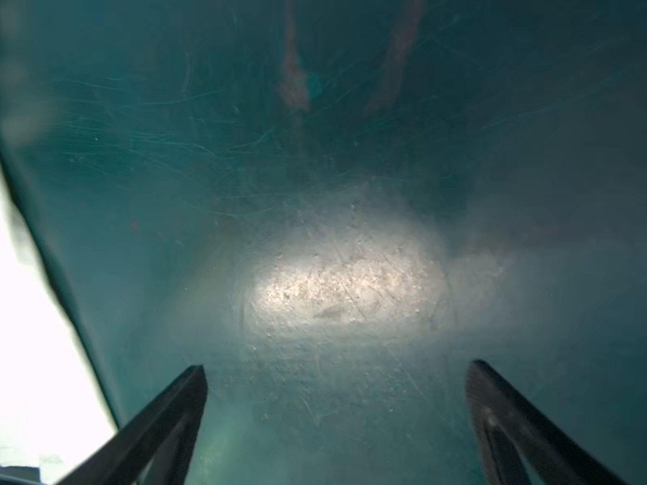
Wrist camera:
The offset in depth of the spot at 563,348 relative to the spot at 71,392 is -136 millimetres.
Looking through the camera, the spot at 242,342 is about 184 millimetres away.
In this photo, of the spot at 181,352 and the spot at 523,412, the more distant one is the spot at 181,352.
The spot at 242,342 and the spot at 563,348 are 176 millimetres apart.
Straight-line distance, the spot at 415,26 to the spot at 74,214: 227 millimetres.
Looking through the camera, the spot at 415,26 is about 100 millimetres away.
